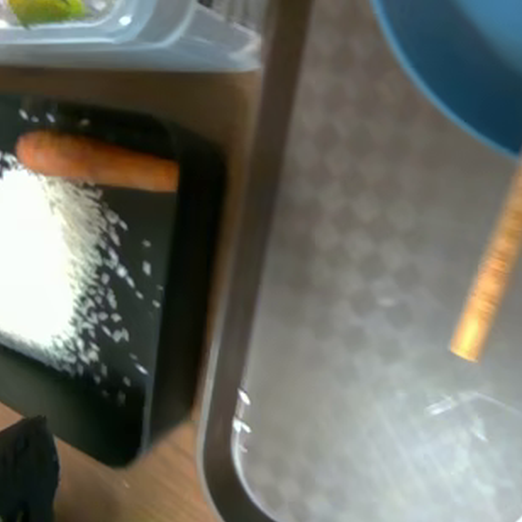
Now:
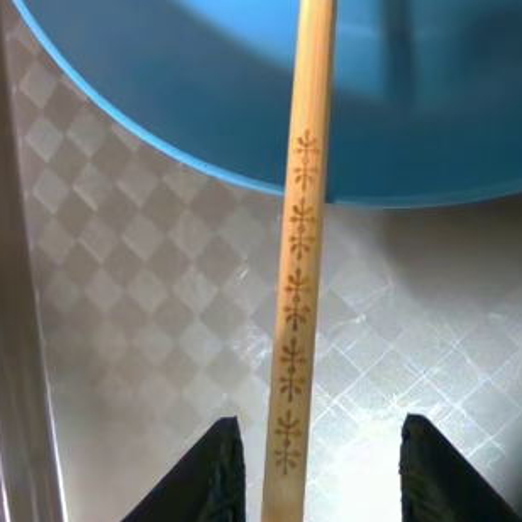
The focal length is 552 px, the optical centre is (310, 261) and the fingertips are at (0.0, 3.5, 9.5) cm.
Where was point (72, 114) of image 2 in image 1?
[348, 66]
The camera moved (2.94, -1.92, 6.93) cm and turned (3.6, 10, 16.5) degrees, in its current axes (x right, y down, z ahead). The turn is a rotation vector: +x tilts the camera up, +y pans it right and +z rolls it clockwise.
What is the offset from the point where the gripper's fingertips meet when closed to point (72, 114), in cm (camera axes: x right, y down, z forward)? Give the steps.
Same point in image 1: (348, 66)
Lens distortion: small
With the camera's turn undone = (348, 66) rotated by (-3.6, -10, -16.5) degrees = (201, 113)
Shift in x = 201 - 72 = 129 px
Pixels from centre = 201 - 310 = -109 px
Depth = (focal length · move right - pixels from centre · move ahead) / shift = (552 · 2.94 - (-109) · 6.93) / 129 = (1622.88 - (-755.37)) / 129 = 2378.25 / 129 = 18.4 cm
Right of the camera = (x - centre x) · depth / focal length = (72 - 310) · 18.4 / 552 = -7.9 cm
Down from the camera = (y - centre y) · depth / focal length = (114 - 261) · 18.4 / 552 = -4.9 cm
From the fingertips = (right, down, depth) - fingertips = (-7.9, -4.9, 18.4) - (0.0, 3.5, 9.5) = (-7.9, -8.4, 8.9) cm
Between the fingers? no
